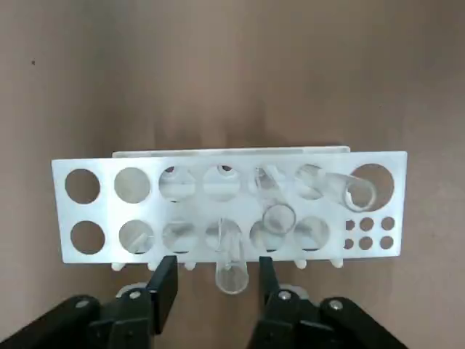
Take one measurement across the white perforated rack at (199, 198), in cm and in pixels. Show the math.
Real size ≈ 22.1 cm
Opposite edges: (57, 212), (402, 205)
Size in pixels = √((402 − 57)² + (212 − 205)²) = 345 px
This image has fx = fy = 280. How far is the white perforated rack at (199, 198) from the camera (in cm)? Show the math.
Depth = focal length × real size ÷ size in pixels = 280 × 22.1 ÷ 345 = 17.9 cm
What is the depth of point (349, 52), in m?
0.253
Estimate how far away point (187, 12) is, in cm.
25.0
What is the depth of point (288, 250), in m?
0.182
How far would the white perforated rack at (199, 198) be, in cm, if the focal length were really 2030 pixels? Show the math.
Depth = focal length × real size ÷ size in pixels = 2030 × 22.1 ÷ 345 = 130.0 cm
